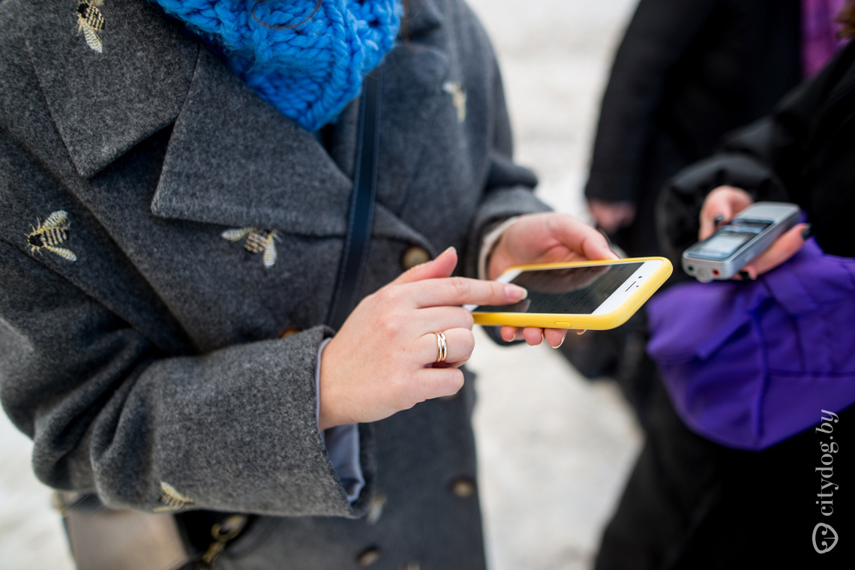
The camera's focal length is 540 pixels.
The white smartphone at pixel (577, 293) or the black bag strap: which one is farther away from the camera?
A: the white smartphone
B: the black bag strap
B

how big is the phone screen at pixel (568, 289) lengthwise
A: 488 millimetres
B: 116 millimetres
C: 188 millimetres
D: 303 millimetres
B

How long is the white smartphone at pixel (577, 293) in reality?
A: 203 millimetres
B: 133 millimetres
B

